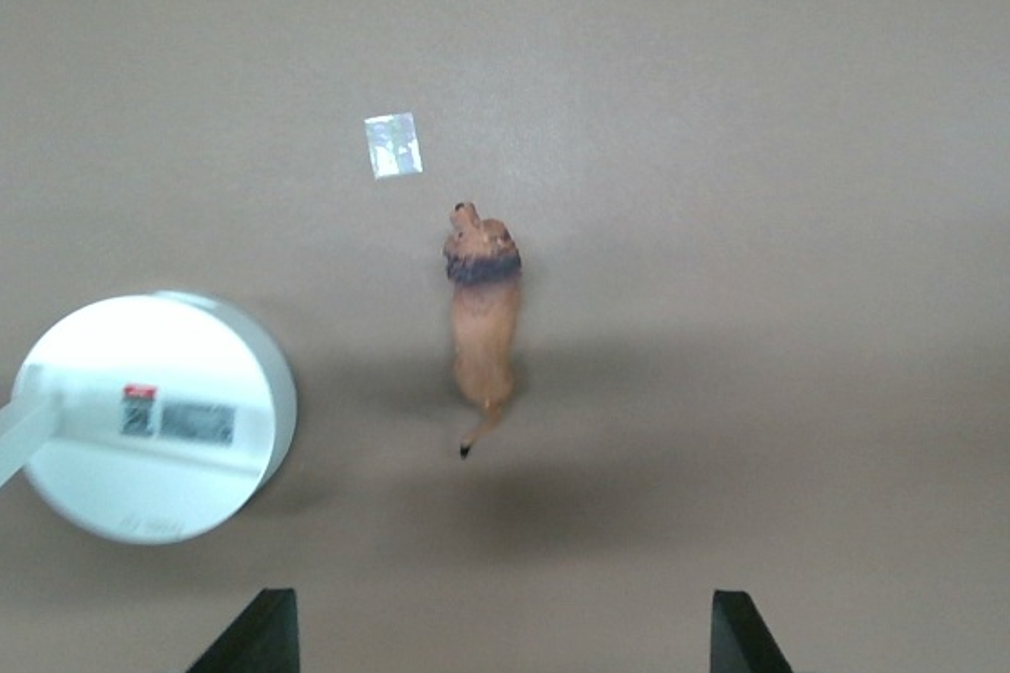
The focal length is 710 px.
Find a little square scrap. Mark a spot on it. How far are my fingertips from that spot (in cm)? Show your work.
Where the fingertips would meet: pixel (507, 607), depth ~ 16.4 cm
Little square scrap: pixel (394, 146), depth ~ 34.9 cm
Forward = object depth - fingertip depth = 34.9 - 16.4 = 18.5 cm
Right of the fingertips ~ -6.8 cm
Down from the fingertips ~ -15.9 cm
Straight-line distance = sqrt(forward**2 + right**2 + down**2) = sqrt(18.5**2 + (-6.8)**2 + (-15.9)**2) = 25.3 cm
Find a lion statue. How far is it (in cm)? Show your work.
Pixel: (483, 320)
Opposite edges: (451, 330), (518, 324)
Size in the image = sqrt((518 - 451)**2 + (330 - 324)**2) = 67 px
Actual size ~ 3.1 cm
Depth = focal length * actual size / size in the image = 710 * 3.1 / 67 = 32.9 cm
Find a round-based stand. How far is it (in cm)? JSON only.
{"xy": [149, 419], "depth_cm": 33.2}
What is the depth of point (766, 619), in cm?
40.2
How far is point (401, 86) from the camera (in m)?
0.345
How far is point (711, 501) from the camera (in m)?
0.389
